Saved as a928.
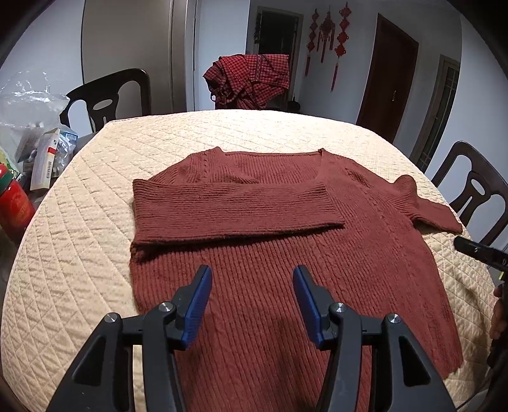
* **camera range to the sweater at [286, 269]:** 0.150 meters
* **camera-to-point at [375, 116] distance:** 1.905 meters
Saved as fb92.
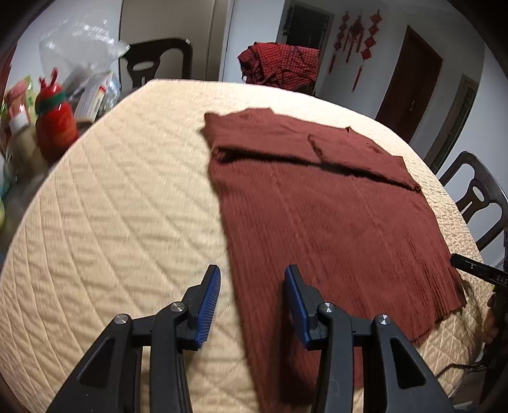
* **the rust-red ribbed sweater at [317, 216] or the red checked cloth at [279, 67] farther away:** the red checked cloth
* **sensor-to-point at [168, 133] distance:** 0.230 meters
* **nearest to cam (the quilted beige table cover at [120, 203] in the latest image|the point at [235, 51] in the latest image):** the quilted beige table cover at [120, 203] in the latest image
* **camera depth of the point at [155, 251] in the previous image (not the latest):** 0.150 meters
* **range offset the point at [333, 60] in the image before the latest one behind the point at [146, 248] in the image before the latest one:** 1.634 meters
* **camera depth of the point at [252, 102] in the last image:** 0.355 meters
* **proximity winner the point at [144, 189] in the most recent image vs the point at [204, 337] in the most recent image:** the point at [204, 337] in the most recent image
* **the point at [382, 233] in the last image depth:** 0.158 meters
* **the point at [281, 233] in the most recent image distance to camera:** 0.142 meters
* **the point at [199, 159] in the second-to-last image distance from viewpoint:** 0.248 meters
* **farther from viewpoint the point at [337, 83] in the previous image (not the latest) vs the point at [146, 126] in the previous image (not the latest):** the point at [337, 83] in the previous image (not the latest)
